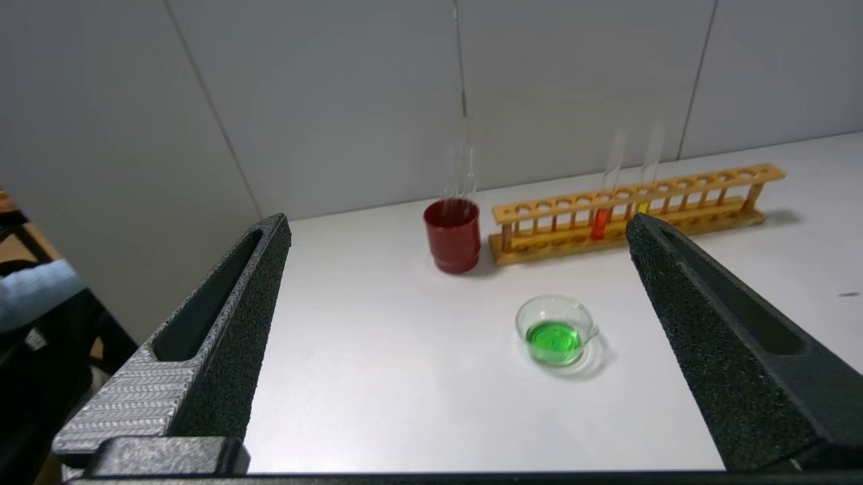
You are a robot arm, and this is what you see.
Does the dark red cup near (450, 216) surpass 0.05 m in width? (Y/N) Y
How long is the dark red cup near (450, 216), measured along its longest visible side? 0.110 m
